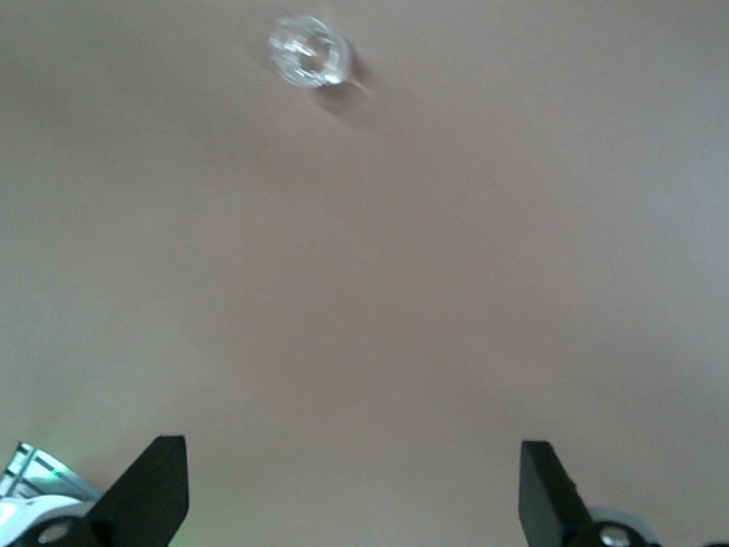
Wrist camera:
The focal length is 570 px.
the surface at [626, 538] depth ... 102 millimetres
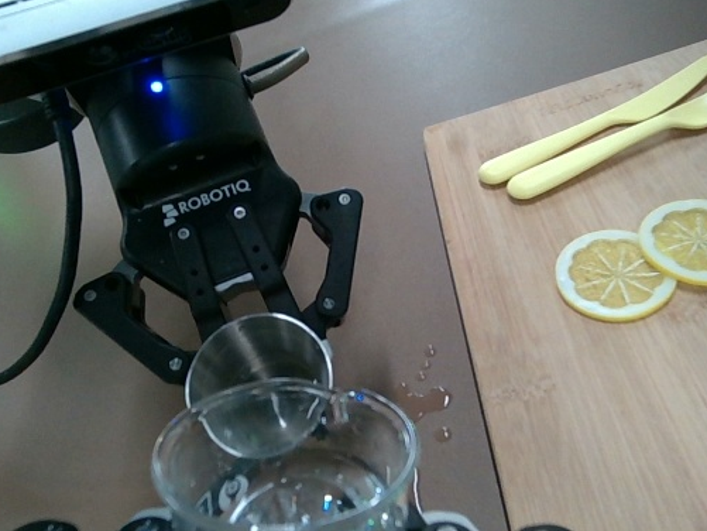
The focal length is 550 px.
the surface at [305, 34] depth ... 660 millimetres
